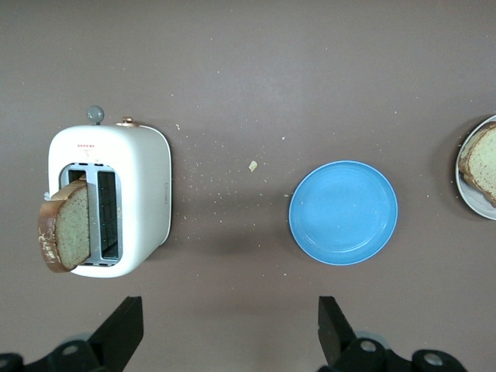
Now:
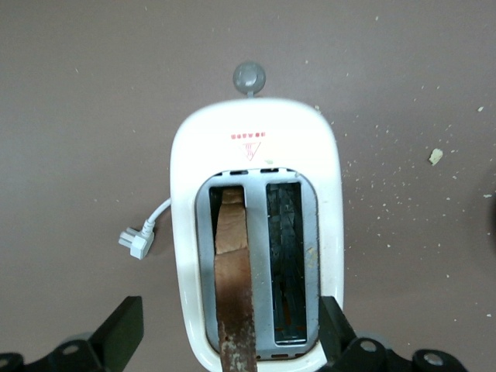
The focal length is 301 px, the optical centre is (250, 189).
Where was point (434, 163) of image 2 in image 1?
[252, 170]
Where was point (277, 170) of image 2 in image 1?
[102, 165]
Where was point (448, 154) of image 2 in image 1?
[262, 165]
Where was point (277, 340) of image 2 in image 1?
[102, 256]
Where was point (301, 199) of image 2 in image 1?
[115, 181]
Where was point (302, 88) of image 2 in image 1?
[169, 112]
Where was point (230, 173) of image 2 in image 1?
[79, 163]
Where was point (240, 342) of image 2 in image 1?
[47, 237]
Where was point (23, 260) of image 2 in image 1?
out of view
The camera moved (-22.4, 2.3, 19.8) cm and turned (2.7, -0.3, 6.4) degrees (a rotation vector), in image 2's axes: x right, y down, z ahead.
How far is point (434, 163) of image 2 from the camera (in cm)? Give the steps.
In image 1: (252, 170)
Lens distortion: small
Without the rotation = (252, 170) rotated by (-2.7, 0.3, -6.4) degrees = (252, 184)
Disparity in x = 252 - 434 = -182 px
Pixels from centre = 252 - 250 = 2 px
Depth = (focal length * move right - pixels from centre * move ahead) / disparity = (301 * (-22.4) - 2 * 19.8) / (-182) = (-6742.4 - 39.6) / (-182) = -6782 / (-182) = 37.3 cm
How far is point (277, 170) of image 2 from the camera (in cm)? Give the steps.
In image 1: (102, 165)
Lens distortion: small
Without the rotation = (102, 165) rotated by (-2.7, 0.3, -6.4) degrees = (103, 196)
Disparity in x = 103 - 277 = -174 px
Pixels from centre = 103 - 250 = -147 px
Depth = (focal length * move right - pixels from centre * move ahead) / disparity = (301 * (-22.4) - (-147) * 19.8) / (-174) = (-6742.4 - (-2910.6)) / (-174) = -3831.8 / (-174) = 22.0 cm
